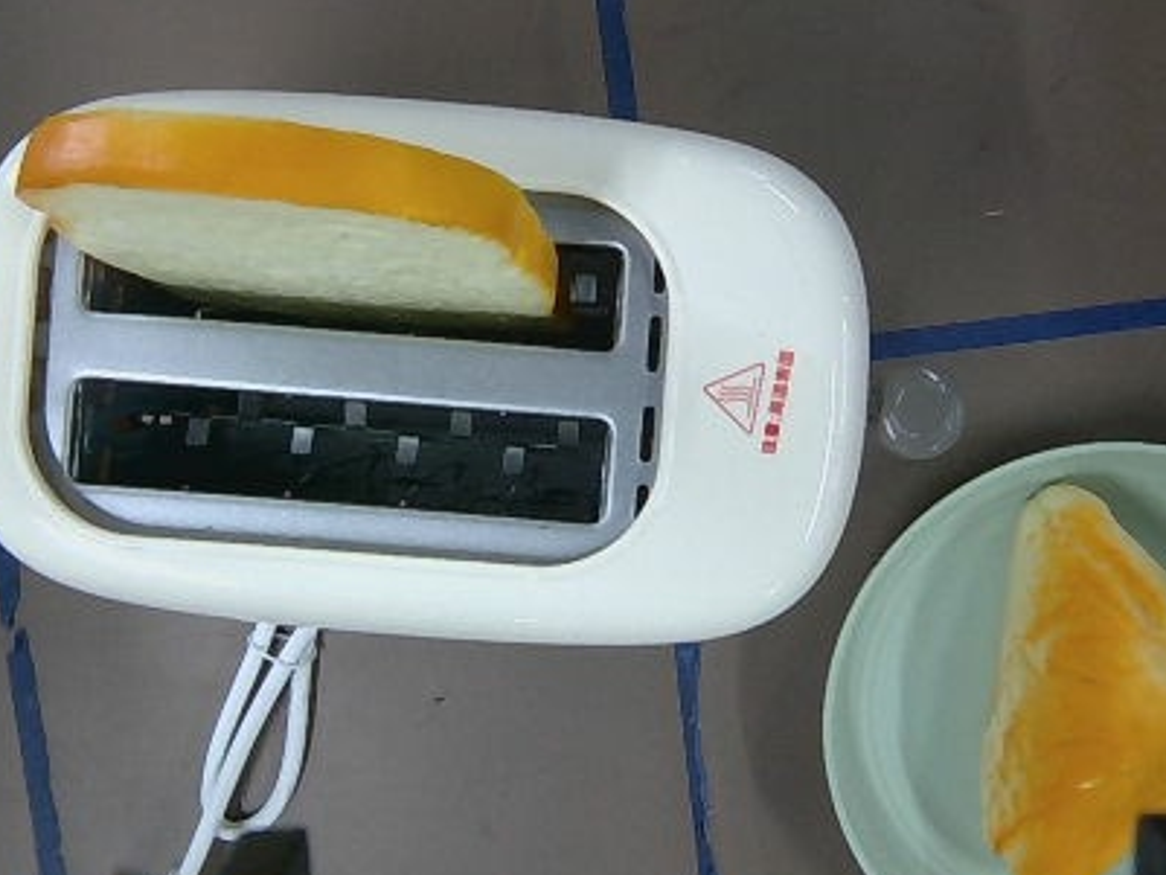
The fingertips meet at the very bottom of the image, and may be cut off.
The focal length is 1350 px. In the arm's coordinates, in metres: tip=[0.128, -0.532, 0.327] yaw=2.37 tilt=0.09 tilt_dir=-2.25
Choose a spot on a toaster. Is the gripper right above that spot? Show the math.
Toaster: pixel (617, 469)
Going straight down, the gripper lands at: (672, 591)
Offset right in the picture ≈ -0.013 m
Offset up in the picture ≈ 0.029 m
Picture right, in the arm's axes = (cos(yaw), sin(yaw)) = (cos(2.37), sin(2.37)) = (-0.717, 0.697)
Picture up, in the arm's axes = (-sin(yaw), cos(yaw)) = (-0.697, -0.717)
Move = offset right × picture right + offset up × picture up = -0.013 × (-0.717, 0.697) + 0.029 × (-0.697, -0.717) = (-0.011, -0.030) m
New position = tip + move = (0.128, -0.532) + (-0.011, -0.030) = (0.117, -0.562) m
Length of the move = √((-0.011)² + (-0.030)²) = 0.032 m
Lined up (within 0.02 m)? 0.032 ≥ 0.02, so no
